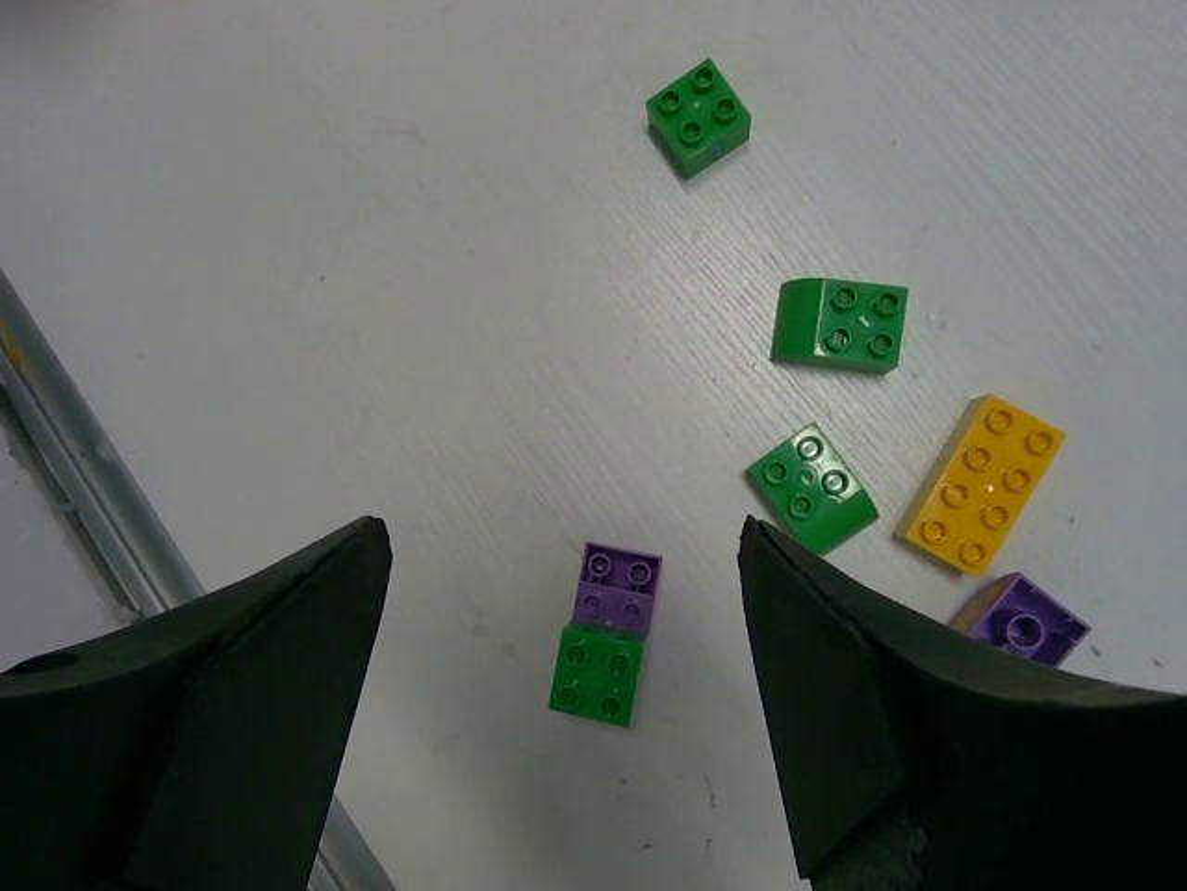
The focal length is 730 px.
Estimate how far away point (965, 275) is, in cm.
29.4
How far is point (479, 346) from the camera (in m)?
0.325
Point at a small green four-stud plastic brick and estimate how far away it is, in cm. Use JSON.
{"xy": [805, 481], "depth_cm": 28.1}
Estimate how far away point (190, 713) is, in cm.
7.7
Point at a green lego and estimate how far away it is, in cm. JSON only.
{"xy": [698, 119], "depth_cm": 29.1}
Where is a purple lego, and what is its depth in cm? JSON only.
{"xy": [1011, 613], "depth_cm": 26.7}
